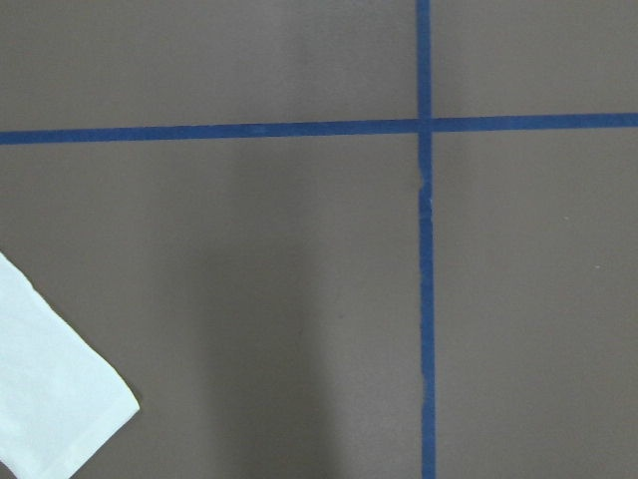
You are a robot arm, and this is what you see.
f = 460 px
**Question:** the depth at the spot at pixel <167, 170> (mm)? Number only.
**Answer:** 345

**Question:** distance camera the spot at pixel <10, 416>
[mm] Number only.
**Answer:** 356

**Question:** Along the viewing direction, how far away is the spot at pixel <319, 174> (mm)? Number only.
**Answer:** 338

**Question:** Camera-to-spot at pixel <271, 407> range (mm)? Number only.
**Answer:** 344

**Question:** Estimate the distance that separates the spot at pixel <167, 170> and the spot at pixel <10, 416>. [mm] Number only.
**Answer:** 228

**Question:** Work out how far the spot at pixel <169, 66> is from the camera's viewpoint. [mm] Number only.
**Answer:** 344

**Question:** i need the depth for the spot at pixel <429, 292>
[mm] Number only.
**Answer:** 334

